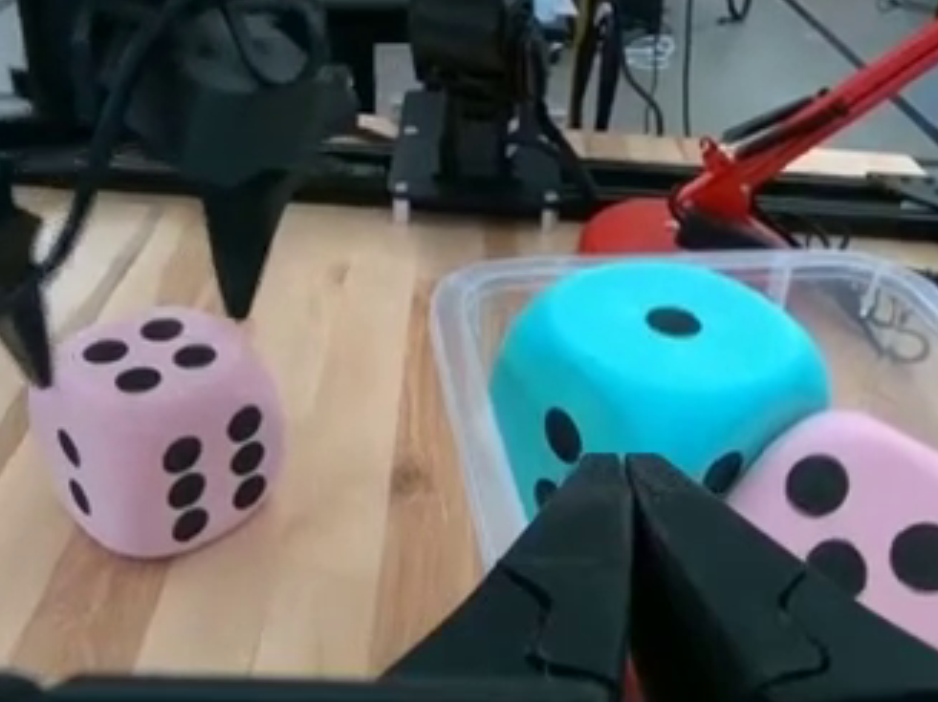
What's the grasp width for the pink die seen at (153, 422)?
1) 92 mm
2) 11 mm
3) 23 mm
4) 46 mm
1
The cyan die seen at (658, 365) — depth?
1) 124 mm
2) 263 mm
2
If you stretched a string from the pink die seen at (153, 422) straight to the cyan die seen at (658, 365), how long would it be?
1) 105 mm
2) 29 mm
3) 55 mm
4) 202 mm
4
